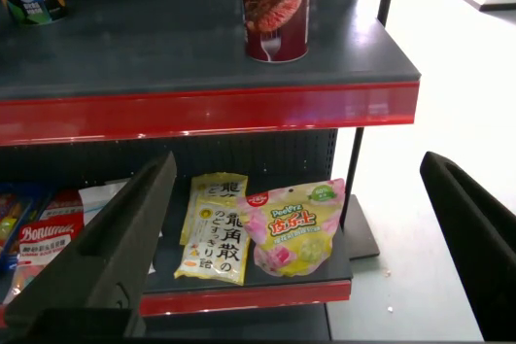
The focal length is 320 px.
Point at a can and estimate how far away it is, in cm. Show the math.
Position in the image: (276, 17)
Edge pixels: (245, 31), (307, 31)
Size in pixels = 307 - 245 = 62 px
Physical size ≈ 6.1 cm
Depth = focal length * physical size / size in pixels = 320 * 6.1 / 62 = 31.5 cm
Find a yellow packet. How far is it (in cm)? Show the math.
Position in the image: (218, 246)
Edge pixels: (189, 236), (247, 243)
Size in pixels = sqrt((247 - 189)^2 + (243 - 236)^2) = 58 px
Physical size ≈ 11.9 cm
Depth = focal length * physical size / size in pixels = 320 * 11.9 / 58 = 65.7 cm
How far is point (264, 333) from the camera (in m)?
0.93
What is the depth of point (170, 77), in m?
0.30
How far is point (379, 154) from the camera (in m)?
1.69
